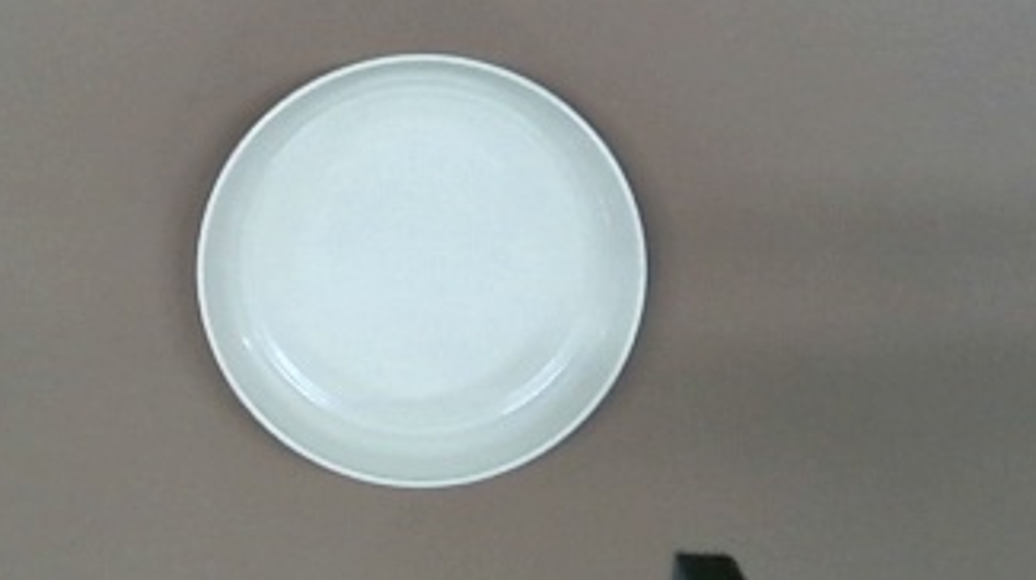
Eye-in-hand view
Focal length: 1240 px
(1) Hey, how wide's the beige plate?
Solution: Roughly 7.8 inches
